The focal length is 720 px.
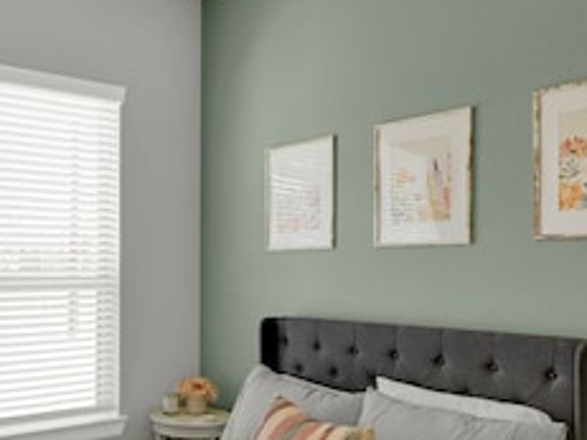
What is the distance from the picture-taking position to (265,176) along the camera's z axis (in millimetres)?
3831

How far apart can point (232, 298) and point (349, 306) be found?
2.67 ft

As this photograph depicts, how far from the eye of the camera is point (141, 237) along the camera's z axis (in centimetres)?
386

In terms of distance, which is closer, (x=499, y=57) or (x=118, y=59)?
(x=499, y=57)

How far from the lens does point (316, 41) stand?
365 centimetres

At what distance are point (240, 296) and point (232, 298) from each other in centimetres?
6

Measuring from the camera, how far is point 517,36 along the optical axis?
2960 millimetres

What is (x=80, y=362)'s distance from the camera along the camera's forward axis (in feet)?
11.6

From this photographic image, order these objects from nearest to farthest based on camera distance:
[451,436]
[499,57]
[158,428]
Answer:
[451,436], [499,57], [158,428]

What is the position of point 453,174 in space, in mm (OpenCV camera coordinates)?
(586, -171, 3081)

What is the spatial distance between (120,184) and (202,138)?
0.65 m

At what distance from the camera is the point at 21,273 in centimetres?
329

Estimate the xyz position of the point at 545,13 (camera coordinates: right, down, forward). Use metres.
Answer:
(0.84, -0.72, 2.89)

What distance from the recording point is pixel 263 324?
144 inches

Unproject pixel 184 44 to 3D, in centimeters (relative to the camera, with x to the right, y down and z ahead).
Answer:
(-66, -100, 416)

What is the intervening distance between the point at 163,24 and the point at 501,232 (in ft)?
7.13

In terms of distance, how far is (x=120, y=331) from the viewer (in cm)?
372

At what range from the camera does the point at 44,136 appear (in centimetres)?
343

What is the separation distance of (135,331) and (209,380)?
0.54 meters

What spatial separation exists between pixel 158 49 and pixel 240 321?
1.58m

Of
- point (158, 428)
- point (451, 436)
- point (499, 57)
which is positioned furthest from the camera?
point (158, 428)

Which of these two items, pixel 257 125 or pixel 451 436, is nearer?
pixel 451 436
